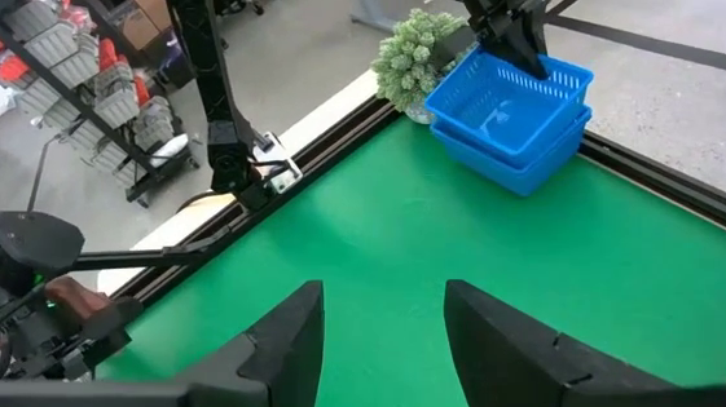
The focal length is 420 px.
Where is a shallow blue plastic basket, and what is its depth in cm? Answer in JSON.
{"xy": [501, 110], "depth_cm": 55.9}
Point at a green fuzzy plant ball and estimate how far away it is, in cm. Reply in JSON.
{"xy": [409, 78], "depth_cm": 56.6}
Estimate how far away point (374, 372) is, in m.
0.447
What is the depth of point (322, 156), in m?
0.697
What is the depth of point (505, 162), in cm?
46.9
